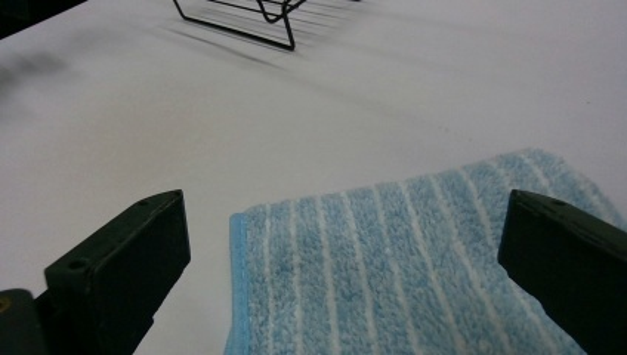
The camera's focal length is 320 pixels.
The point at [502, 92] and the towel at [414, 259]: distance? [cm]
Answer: 13.6
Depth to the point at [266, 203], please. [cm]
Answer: 18.6
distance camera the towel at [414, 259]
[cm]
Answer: 15.0
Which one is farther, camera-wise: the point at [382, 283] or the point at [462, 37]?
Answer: point at [462, 37]
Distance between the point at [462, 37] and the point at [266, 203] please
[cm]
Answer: 20.9
